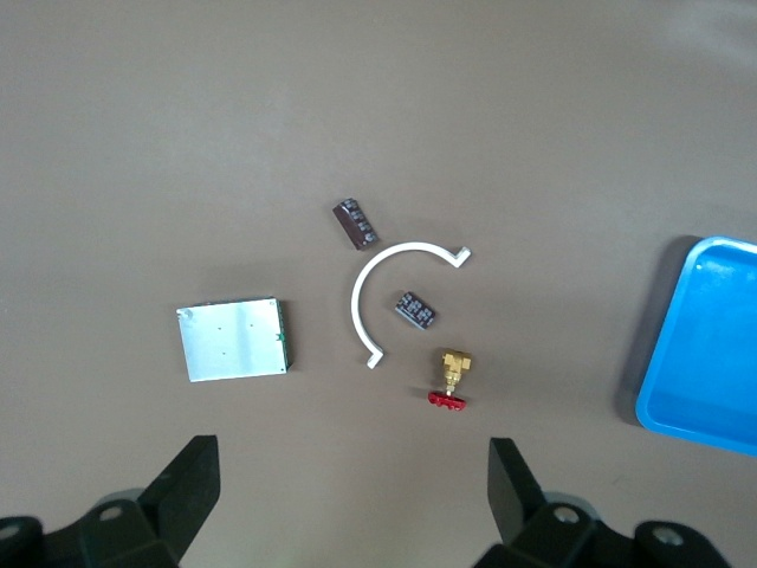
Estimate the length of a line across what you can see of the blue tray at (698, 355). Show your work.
Physical size ≈ 25.8 cm
Opposite edges: (696, 245), (696, 441)
Apparent size = 441 - 245 = 196 px
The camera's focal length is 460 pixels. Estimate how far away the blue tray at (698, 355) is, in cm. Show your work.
Distance = focal length · physical size / apparent size = 460 · 25.8 / 196 = 60.6 cm
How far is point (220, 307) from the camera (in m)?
0.580
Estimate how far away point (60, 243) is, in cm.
60.8
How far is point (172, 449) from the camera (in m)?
0.649
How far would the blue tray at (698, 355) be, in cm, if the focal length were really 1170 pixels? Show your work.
Distance = focal length · physical size / apparent size = 1170 · 25.8 / 196 = 154.0 cm
